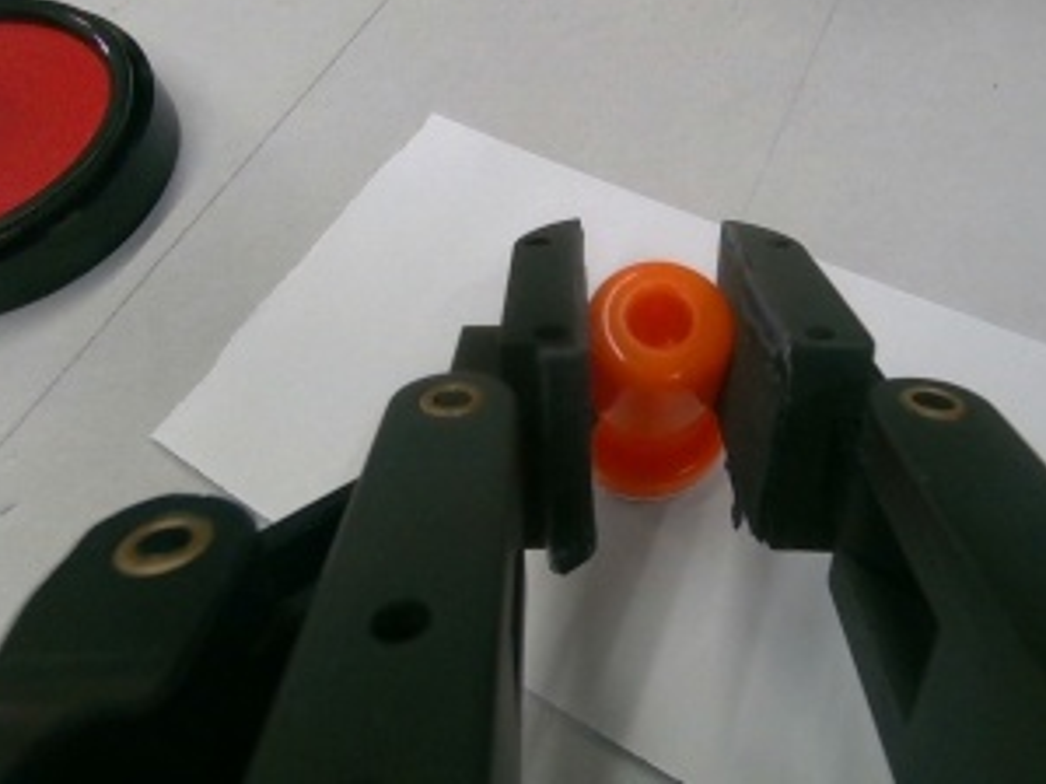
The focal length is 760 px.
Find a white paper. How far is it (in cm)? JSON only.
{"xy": [687, 652], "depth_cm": 9.9}
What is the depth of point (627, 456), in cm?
10.3
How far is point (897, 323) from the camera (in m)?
0.124
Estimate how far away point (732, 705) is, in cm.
9.6
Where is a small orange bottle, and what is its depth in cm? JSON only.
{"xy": [655, 313], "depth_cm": 9.7}
